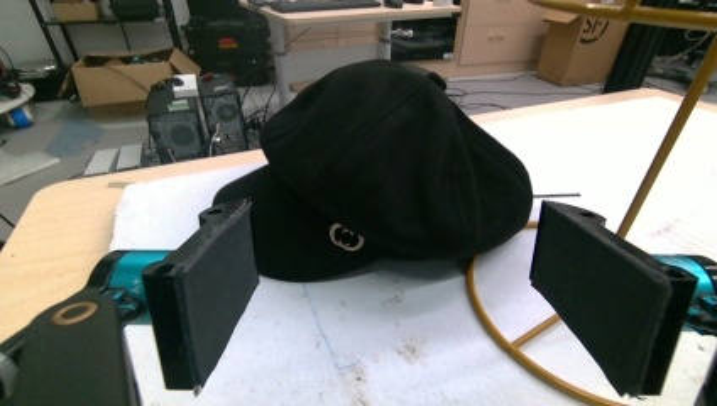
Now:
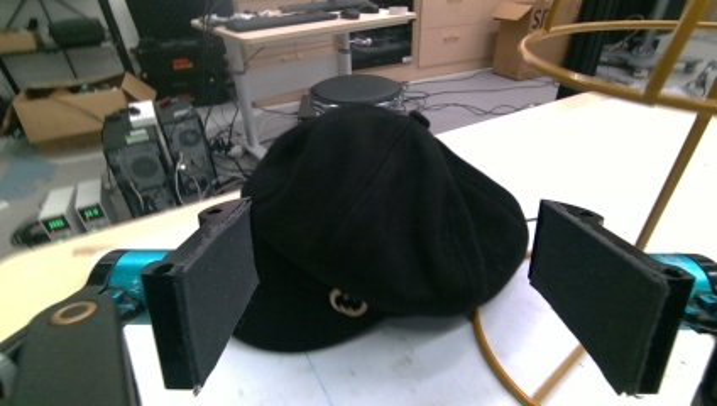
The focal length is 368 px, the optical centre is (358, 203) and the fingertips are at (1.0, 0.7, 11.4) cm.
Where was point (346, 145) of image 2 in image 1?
[359, 91]
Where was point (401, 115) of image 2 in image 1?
[420, 75]
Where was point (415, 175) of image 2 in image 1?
[423, 126]
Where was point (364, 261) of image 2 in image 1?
[362, 194]
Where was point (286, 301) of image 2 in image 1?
[289, 232]
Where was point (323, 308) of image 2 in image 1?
[322, 240]
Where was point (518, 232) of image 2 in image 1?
[521, 195]
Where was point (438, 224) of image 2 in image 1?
[439, 171]
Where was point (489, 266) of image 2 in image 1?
[486, 220]
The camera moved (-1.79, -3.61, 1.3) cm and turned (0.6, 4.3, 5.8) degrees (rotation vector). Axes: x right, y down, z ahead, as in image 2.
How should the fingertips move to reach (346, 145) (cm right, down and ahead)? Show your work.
Match in image 1: (359, 91)
Lens distortion: small
With the camera's turn undone = (359, 91) rotated by (-0.6, -4.3, -5.8) degrees = (320, 97)
Shift in y = 97 - 145 = -48 px
Pixels from centre = 97 - 203 = -106 px
Depth = (focal length * move down - pixels from centre * move ahead) / shift = (368 * (-3.61) - (-106) * 1.3) / (-48) = (-1328.48 - (-137.8)) / (-48) = -1190.68 / (-48) = 24.8 cm
Right of the camera = (x - centre x) * depth / focal length = (346 - 358) * 24.8 / 368 = -0.8 cm
Down from the camera = (y - centre y) * depth / focal length = (145 - 203) * 24.8 / 368 = -3.9 cm
From the fingertips = (right, down, depth) - fingertips = (-0.8, -3.9, 24.8) - (1.0, 0.7, 11.4) = (-1.8, -4.6, 13.4) cm
Between the fingers? no
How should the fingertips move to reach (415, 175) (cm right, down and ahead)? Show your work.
Match in image 1: (423, 126)
Lens distortion: small
With the camera's turn undone = (423, 126) rotated by (-0.6, -4.3, -5.8) degrees = (387, 126)
Shift in y = 126 - 175 = -49 px
Pixels from centre = 126 - 203 = -77 px
Depth = (focal length * move down - pixels from centre * move ahead) / shift = (368 * (-3.61) - (-77) * 1.3) / (-49) = (-1328.48 - (-100.1)) / (-49) = -1228.38 / (-49) = 25.1 cm
Right of the camera = (x - centre x) * depth / focal length = (415 - 358) * 25.1 / 368 = 3.9 cm
Down from the camera = (y - centre y) * depth / focal length = (175 - 203) * 25.1 / 368 = -1.9 cm
From the fingertips = (right, down, depth) - fingertips = (3.9, -1.9, 25.1) - (1.0, 0.7, 11.4) = (2.9, -2.6, 13.7) cm
Between the fingers? no
